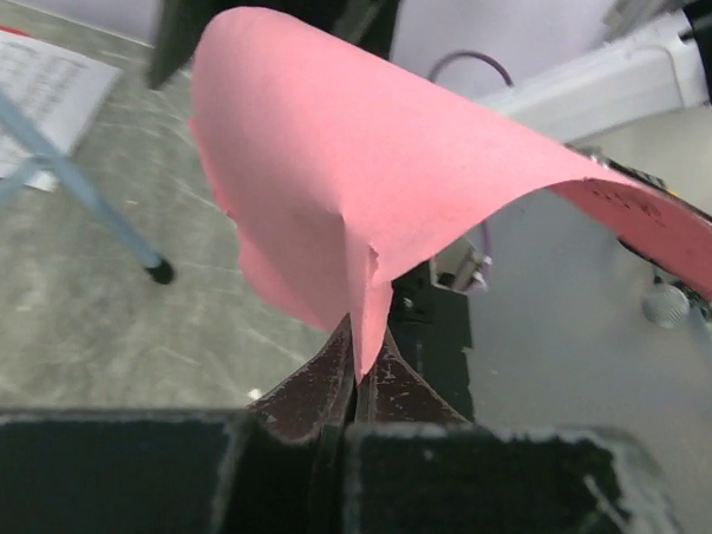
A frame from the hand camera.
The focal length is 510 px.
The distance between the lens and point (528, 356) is 522 mm.
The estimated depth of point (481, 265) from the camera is 575 mm.
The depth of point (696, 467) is 505 mm.
